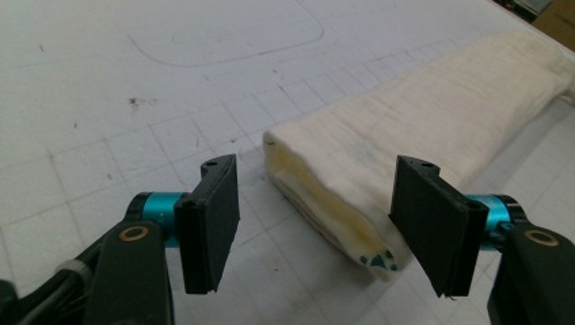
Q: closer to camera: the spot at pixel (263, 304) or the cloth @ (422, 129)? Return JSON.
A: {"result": "spot at pixel (263, 304)"}
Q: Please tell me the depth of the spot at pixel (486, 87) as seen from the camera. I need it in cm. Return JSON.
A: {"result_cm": 19.8}
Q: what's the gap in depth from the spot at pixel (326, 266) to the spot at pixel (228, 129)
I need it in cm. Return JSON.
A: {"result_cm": 2.9}
